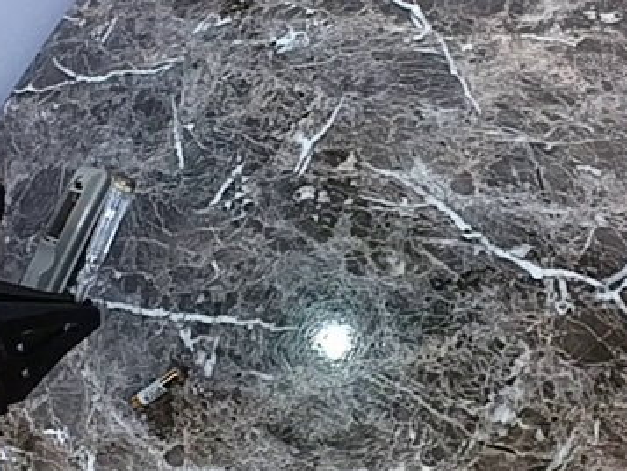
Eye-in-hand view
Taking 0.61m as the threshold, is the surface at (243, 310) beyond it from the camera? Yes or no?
No.

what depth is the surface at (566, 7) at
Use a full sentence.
The range from the camera to the surface at (566, 7) is 0.400m.

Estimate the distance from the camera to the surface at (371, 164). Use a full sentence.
The distance from the camera to the surface at (371, 164) comes out to 0.409m.

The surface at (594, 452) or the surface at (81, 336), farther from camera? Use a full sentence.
Of the two, the surface at (594, 452) and the surface at (81, 336), the farther is the surface at (81, 336).

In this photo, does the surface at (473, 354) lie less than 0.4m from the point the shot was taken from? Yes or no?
Yes.

